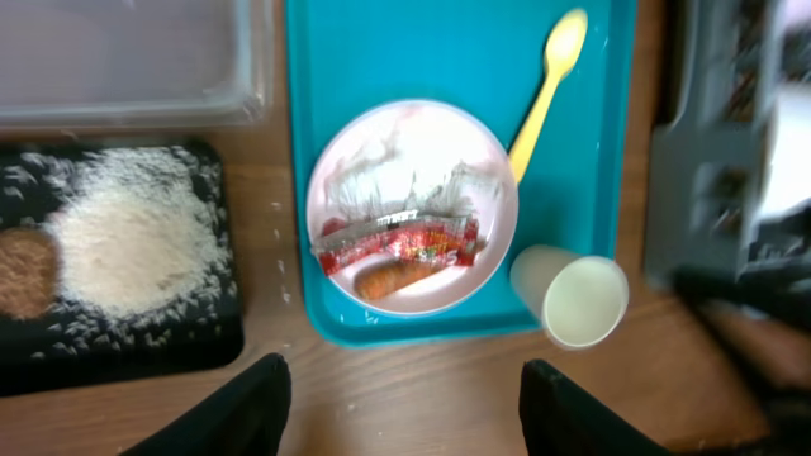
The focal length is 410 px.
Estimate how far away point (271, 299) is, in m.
0.369
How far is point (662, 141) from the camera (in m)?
0.399
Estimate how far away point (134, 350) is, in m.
0.351
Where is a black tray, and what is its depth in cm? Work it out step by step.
Position in the image: (127, 348)
Edge pixels: (113, 147), (122, 378)
Span in the image = sqrt((122 - 113)^2 + (378 - 147)^2) = 231 px
True span ≈ 19.4 cm
Distance = focal length * true span / span in the image = 410 * 19.4 / 231 = 34.4 cm
